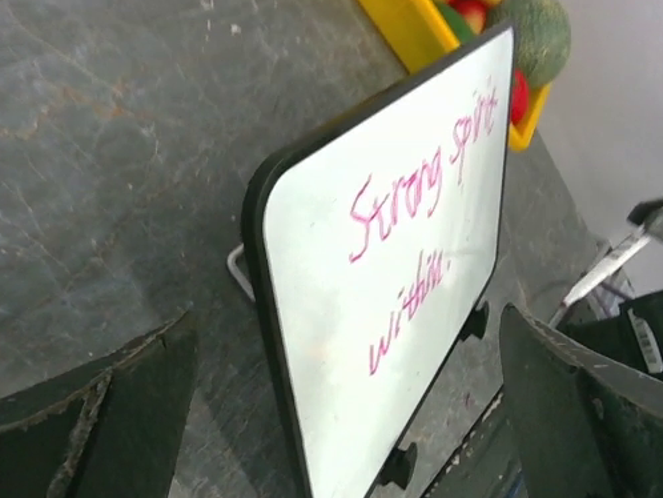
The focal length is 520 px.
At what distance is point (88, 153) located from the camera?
0.28 meters

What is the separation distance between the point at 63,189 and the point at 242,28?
200 mm

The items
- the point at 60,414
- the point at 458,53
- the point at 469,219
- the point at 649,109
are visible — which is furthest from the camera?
the point at 649,109

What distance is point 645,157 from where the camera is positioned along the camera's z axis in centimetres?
70.3

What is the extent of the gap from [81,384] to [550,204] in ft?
2.24

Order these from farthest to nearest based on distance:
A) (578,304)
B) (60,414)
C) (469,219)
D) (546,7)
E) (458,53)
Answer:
(578,304) → (546,7) → (469,219) → (458,53) → (60,414)

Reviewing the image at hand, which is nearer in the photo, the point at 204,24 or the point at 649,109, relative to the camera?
the point at 204,24

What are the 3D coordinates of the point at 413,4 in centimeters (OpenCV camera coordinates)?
(7.7, -23.1, 49.0)

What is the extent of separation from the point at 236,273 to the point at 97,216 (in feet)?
0.26

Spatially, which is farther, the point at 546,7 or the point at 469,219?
the point at 546,7

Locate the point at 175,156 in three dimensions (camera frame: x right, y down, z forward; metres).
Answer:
(-0.091, -0.054, 0.310)

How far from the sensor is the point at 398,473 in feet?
1.00

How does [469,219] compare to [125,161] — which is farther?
[469,219]

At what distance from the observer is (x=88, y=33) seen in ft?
0.99

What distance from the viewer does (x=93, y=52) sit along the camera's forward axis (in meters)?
0.30

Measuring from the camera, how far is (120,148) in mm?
288

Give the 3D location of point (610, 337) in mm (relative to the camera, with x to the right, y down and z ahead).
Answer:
(278, 88, 505)

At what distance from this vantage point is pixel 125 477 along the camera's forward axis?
0.10m

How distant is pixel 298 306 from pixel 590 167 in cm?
70.3

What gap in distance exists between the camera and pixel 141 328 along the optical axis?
26.0cm

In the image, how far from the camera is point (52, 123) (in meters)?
0.27

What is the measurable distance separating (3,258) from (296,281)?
141 mm

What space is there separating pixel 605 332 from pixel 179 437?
19.38 inches
